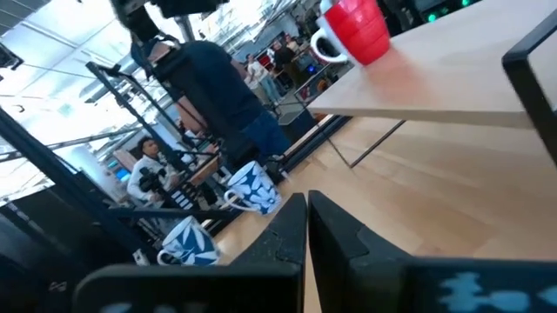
Q: the depth at the point at (419, 144)? Use cm. Leave out the unit.
A: 44.9
Q: the depth at the point at (93, 16)? Use cm. Leave out the unit.
A: 345.6
Q: the depth at the point at (385, 134)? Use cm. Leave out the unit.
A: 56.1
